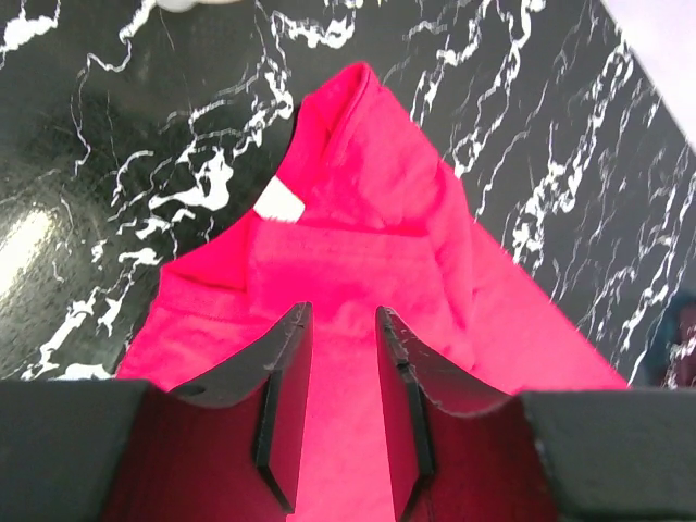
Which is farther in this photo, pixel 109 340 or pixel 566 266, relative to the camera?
pixel 566 266

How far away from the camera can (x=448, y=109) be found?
14.28 inches

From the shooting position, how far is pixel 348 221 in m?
0.313

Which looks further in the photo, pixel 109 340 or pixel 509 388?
pixel 509 388

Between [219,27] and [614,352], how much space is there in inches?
20.38

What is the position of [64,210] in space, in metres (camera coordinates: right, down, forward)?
(-0.164, -0.031, 0.242)

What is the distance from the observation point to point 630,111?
18.92 inches

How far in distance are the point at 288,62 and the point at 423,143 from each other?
0.378 feet

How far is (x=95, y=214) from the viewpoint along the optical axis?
249 millimetres

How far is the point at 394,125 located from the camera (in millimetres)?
312

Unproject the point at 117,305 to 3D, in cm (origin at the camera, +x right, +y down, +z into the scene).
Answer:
(-14.1, 2.4, 25.7)

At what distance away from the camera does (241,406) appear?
6.3 centimetres

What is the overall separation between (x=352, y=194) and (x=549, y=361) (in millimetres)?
285

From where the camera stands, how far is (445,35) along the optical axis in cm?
35.8

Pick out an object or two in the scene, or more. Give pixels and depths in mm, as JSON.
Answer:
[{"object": "white neck label", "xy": [281, 201], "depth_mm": 288}]

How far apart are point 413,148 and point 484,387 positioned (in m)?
0.267

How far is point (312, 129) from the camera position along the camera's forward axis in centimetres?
30.0
